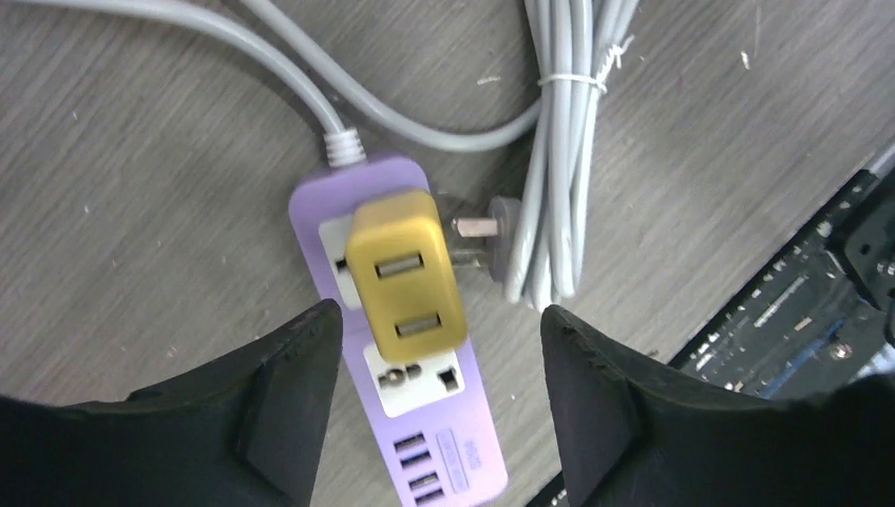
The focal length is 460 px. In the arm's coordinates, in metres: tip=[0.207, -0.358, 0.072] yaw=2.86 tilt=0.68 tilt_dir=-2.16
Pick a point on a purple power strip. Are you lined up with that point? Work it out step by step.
Purple power strip: pixel (436, 437)
Spot straight below the gripper: (439, 311)
Offset right in the picture ~ 0.004 m
Offset up in the picture ~ -0.065 m
Picture right, in the arm's axes = (cos(yaw), sin(yaw)) = (cos(2.86), sin(2.86)) = (-0.961, 0.278)
Picture up, in the arm's axes = (-sin(yaw), cos(yaw)) = (-0.278, -0.961)
Move = offset right * picture right + offset up * picture up = 0.004 * (-0.961, 0.278) + (-0.065) * (-0.278, -0.961) = (0.014, 0.064) m
Target = tip + move = (0.207, -0.358) + (0.014, 0.064) = (0.221, -0.294) m
Distance to move = sqrt(0.014**2 + 0.064**2) = 0.066 m
Lined up (within 0.02 m)? 0.066 >= 0.02, so no
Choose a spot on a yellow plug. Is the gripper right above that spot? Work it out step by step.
Yellow plug: pixel (396, 248)
Spot straight below the gripper: (439, 311)
Offset right in the picture ~ -0.017 m
Offset up in the picture ~ 0.026 m
Picture right, in the arm's axes = (cos(yaw), sin(yaw)) = (cos(2.86), sin(2.86)) = (-0.961, 0.278)
Picture up, in the arm's axes = (-sin(yaw), cos(yaw)) = (-0.278, -0.961)
Move = offset right * picture right + offset up * picture up = -0.017 * (-0.961, 0.278) + 0.026 * (-0.278, -0.961) = (0.009, -0.030) m
Target = tip + move = (0.207, -0.358) + (0.009, -0.030) = (0.216, -0.388) m
Distance to move = sqrt(0.009**2 + (-0.030)**2) = 0.031 m
Lined up (within 0.02 m)? 0.031 >= 0.02, so no
